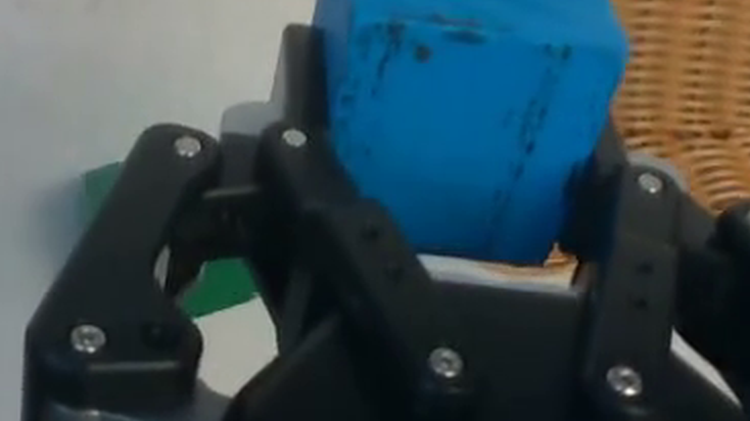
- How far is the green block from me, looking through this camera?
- The estimated depth of the green block from the camera is 45.5 cm.
